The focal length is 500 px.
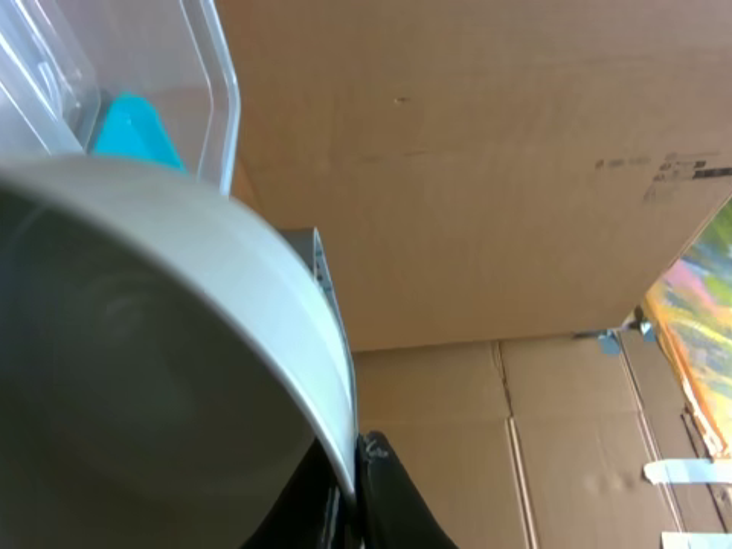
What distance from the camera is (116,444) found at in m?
0.143

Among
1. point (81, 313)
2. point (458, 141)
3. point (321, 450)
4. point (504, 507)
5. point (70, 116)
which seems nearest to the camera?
point (321, 450)

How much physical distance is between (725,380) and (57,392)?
1.460 meters

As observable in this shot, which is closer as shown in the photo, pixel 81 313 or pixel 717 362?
pixel 81 313

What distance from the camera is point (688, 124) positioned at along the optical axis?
26.85 inches

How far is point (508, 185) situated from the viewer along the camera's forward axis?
771 millimetres

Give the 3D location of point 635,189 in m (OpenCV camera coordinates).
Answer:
(0.423, -0.133, 0.787)

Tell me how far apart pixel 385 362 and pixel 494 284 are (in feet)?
1.354

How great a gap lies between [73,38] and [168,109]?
0.228 feet

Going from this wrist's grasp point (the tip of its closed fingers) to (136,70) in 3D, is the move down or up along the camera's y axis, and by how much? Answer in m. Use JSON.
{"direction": "up", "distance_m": 0.163}

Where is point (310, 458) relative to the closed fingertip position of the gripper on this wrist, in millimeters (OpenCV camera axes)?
(-5, -5, -18)

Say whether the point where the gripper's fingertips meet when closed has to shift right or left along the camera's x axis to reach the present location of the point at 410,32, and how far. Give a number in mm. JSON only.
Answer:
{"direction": "right", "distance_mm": 54}

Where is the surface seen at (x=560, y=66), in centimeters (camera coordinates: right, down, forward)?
(23.4, -25.1, 60.1)

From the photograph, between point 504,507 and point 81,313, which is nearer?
point 81,313

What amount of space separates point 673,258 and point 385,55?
707 mm

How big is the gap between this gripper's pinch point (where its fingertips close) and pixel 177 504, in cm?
7.6

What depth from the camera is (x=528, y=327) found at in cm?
116.8

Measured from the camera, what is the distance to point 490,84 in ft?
2.033

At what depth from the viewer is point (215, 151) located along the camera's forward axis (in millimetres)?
267

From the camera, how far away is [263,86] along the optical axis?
612 mm

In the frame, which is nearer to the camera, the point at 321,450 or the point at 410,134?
the point at 321,450

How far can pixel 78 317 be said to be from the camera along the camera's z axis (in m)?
0.135

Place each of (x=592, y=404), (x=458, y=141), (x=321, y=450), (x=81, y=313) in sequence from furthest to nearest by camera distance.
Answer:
(x=592, y=404) > (x=458, y=141) > (x=81, y=313) > (x=321, y=450)

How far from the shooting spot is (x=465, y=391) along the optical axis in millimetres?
1251

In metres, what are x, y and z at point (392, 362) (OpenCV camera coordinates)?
(0.069, 0.228, 1.296)

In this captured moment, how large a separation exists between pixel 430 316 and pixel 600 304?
370 millimetres

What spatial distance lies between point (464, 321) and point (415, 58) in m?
0.677
